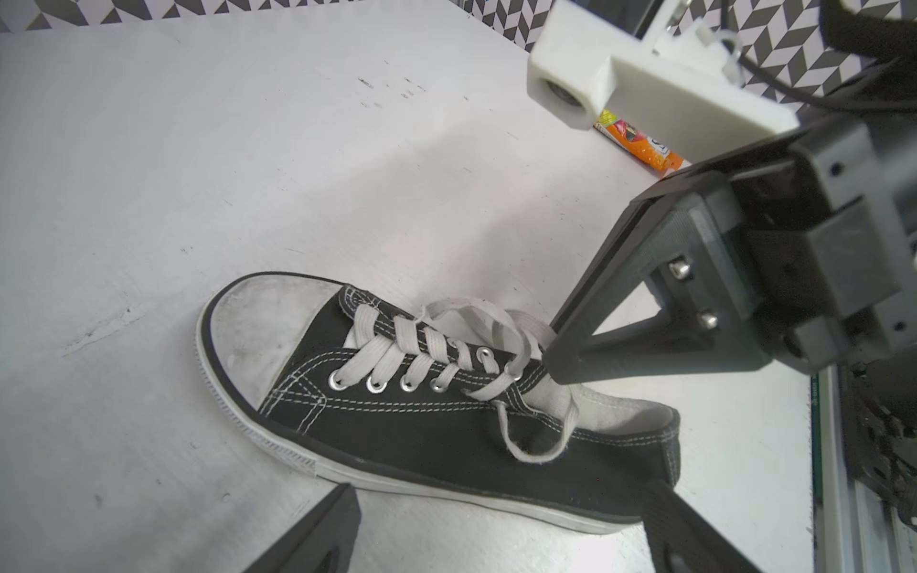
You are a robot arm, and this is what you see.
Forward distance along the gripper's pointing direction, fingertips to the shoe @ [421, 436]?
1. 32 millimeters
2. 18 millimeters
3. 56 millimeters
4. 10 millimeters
3. 56 millimeters

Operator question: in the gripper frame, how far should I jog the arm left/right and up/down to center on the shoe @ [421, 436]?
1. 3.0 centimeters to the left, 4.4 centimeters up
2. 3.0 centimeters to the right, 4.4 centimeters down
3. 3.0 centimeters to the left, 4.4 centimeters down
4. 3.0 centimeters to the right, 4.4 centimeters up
3. 3.0 centimeters to the left, 4.4 centimeters down

